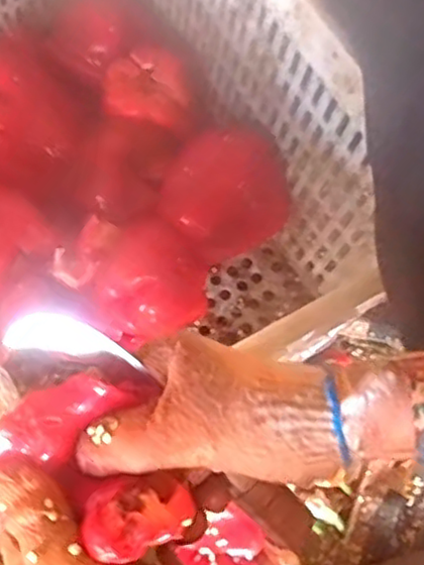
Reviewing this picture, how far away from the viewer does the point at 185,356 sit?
1.048ft

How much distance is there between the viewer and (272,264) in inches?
30.33

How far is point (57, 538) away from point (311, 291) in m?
0.51

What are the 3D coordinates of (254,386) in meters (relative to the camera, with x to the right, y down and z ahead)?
(0.018, 0.047, 0.311)

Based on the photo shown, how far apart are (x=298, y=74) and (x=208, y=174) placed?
0.12 m

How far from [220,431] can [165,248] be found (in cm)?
34.2

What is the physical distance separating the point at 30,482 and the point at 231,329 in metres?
0.45

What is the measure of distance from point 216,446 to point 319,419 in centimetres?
4.6

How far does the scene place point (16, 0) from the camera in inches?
30.57

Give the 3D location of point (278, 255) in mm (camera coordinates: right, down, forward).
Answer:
(68, -28, 773)

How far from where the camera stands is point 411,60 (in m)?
0.40

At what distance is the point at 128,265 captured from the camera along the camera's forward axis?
2.059ft

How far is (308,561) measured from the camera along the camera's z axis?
0.71 metres

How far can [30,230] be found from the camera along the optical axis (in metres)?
0.65

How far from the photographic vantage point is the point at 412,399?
0.32 m

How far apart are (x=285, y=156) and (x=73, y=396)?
415 millimetres

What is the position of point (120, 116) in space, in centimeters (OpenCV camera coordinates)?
(-9.3, -16.5, 68.6)

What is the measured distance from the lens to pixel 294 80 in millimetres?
589
